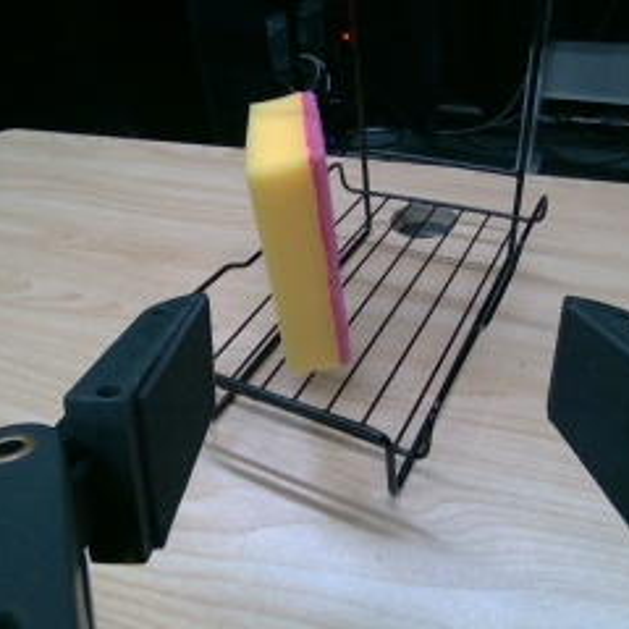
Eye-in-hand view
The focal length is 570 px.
To centre the rack at (428, 252) in view, should the wrist camera pan left or right?
Right.
In an upside-down mirrored copy of this picture, flipped only top to bottom, which half holds the part of the rack at (428, 252): left or right?
Right.
